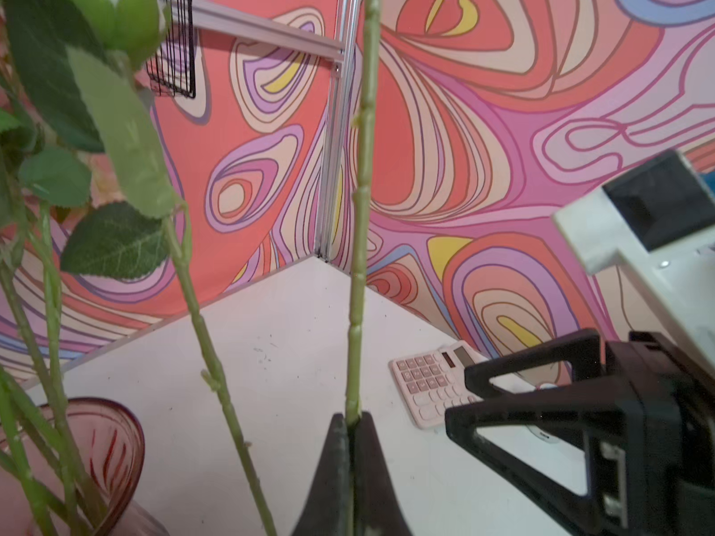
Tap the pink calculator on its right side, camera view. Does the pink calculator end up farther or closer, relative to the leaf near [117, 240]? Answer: closer
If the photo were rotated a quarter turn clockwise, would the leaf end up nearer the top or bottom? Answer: top
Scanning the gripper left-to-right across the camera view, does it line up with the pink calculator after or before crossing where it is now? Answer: after
